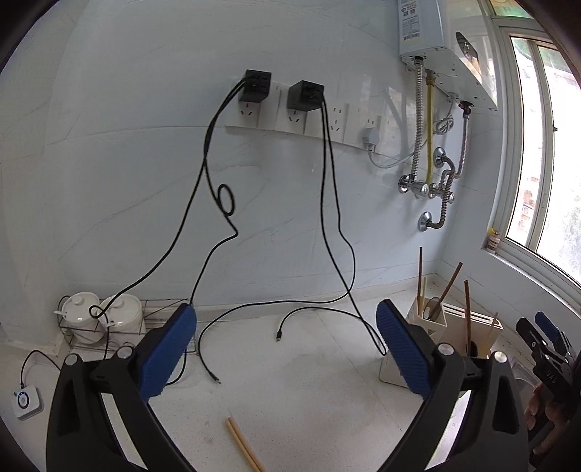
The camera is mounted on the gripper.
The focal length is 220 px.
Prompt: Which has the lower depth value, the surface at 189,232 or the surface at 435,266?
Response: the surface at 189,232

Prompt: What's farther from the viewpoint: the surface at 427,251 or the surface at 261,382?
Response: the surface at 427,251

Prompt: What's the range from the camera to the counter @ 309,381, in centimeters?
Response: 35.1 cm

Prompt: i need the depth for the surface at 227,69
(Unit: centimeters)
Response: 28.4 cm

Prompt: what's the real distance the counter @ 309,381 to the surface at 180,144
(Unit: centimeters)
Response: 47.4 cm

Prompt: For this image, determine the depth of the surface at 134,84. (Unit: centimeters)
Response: 23.7 cm

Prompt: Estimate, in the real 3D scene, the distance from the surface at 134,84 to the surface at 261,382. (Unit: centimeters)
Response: 56.8 cm

